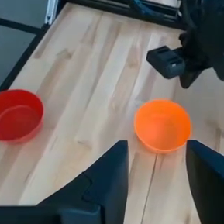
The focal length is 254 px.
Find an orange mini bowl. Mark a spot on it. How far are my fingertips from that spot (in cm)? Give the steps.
Where the fingertips would meet: at (163, 153), depth ≈ 10.9 cm
Orange mini bowl: at (163, 125), depth ≈ 56.3 cm
Ahead = object depth - fingertip depth = 56.3 - 10.9 = 45.4 cm
Right of the fingertips ≈ 4.3 cm
Down from the fingertips ≈ 1.4 cm
Distance = sqrt(ahead^2 + right^2 + down^2) = sqrt(45.4^2 + 4.3^2 + 1.4^2) = 45.6 cm
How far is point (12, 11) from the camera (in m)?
1.92
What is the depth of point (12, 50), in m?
1.71
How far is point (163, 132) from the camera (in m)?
0.56
